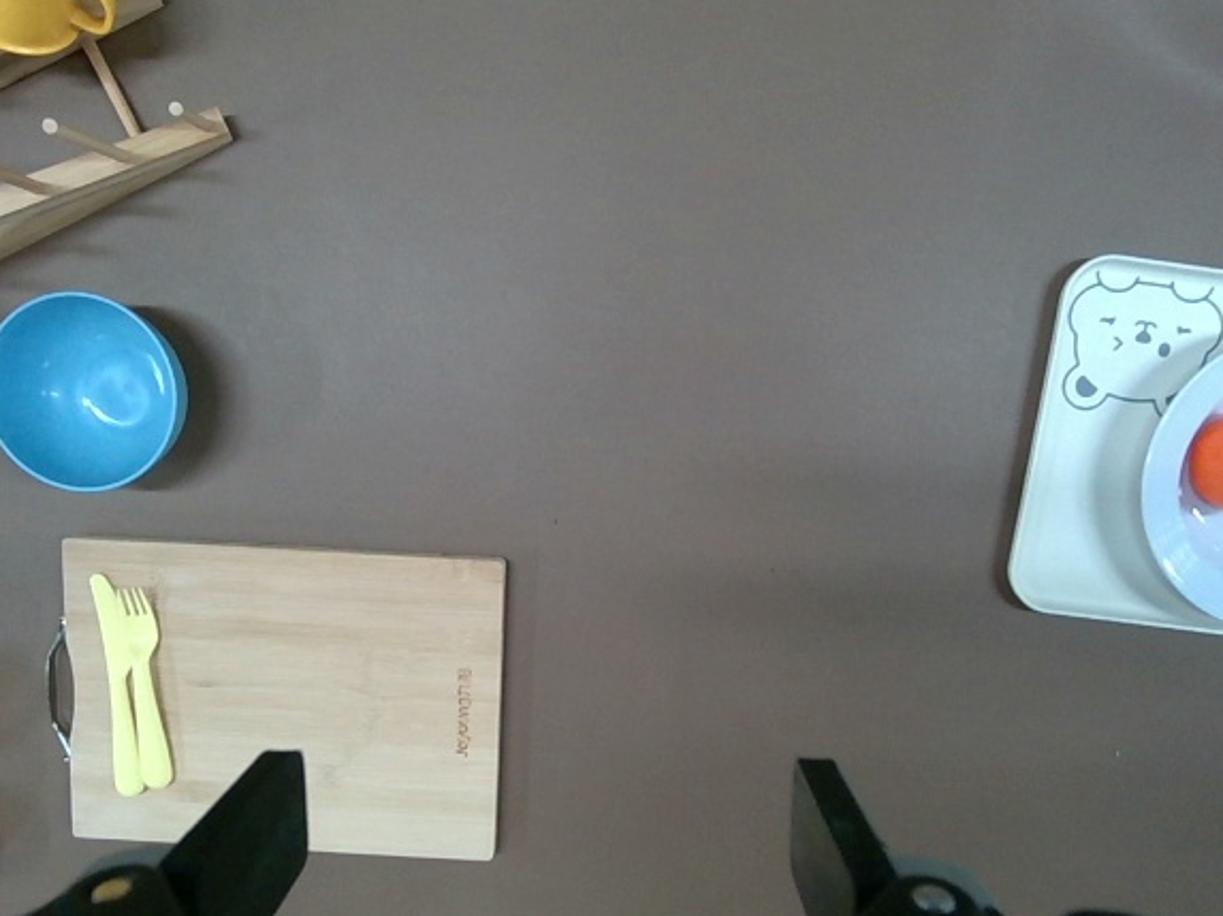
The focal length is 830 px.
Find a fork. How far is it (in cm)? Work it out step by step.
Position in the image: (141, 626)
Opposite edges: (135, 588), (160, 787)
Size in pixels = √((160 − 135)² + (787 − 588)²) = 201 px
True size ≈ 15.5 cm
Depth = focal length × true size / size in pixels = 830 × 15.5 / 201 = 64.0 cm
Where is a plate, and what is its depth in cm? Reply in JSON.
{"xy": [1219, 556], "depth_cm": 62.4}
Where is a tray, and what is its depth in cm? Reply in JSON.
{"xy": [1142, 323], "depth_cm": 60.2}
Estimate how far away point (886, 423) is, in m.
0.61
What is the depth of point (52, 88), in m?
0.58
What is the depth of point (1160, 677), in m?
0.64
